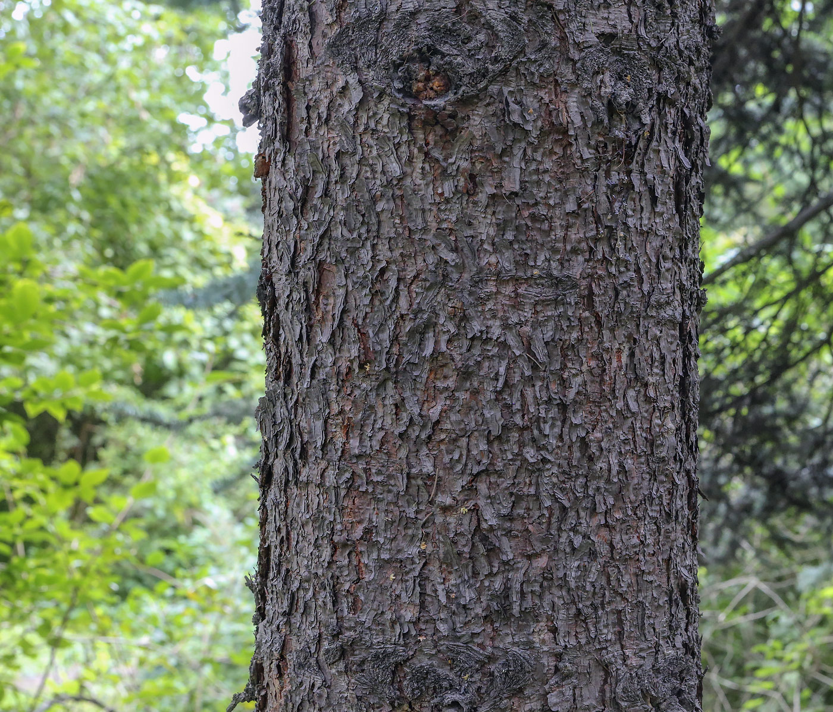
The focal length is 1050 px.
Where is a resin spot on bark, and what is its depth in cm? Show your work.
Pixel: (420, 78)
Edge pixels: (395, 74), (451, 84)
Size in the image = √((451 - 395)² + (84 - 74)²) = 57 px
Real size ≈ 4.3 cm
Distance = focal length · real size / size in the image = 1050 · 4.3 / 57 = 79.2 cm
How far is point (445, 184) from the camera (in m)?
0.802
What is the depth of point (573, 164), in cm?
80.5
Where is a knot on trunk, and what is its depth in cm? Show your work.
Pixel: (438, 51)
Edge pixels: (328, 56), (553, 46)
Size in the image = √((553 - 328)² + (56 - 46)²) = 225 px
Real size ≈ 17.1 cm
Distance = focal length · real size / size in the image = 1050 · 17.1 / 225 = 79.8 cm
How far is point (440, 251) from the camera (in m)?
0.802
